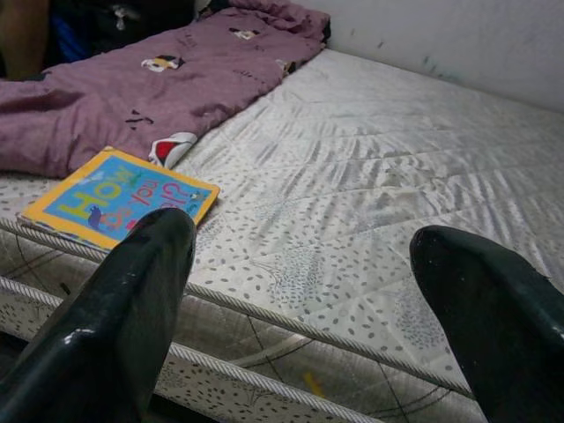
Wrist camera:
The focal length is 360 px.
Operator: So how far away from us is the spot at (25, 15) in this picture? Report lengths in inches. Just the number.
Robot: 38.6
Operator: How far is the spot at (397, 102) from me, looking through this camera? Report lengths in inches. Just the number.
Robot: 41.2
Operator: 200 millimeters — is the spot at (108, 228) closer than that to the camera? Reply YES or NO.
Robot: NO
